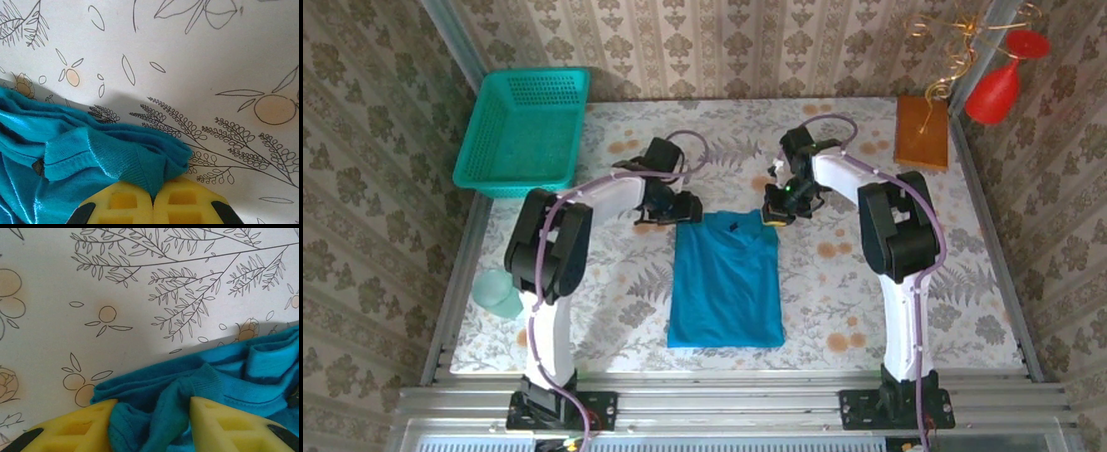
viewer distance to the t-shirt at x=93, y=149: 3.0 inches
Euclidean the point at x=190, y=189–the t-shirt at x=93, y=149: 1.7 inches
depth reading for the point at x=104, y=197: 2.6 inches
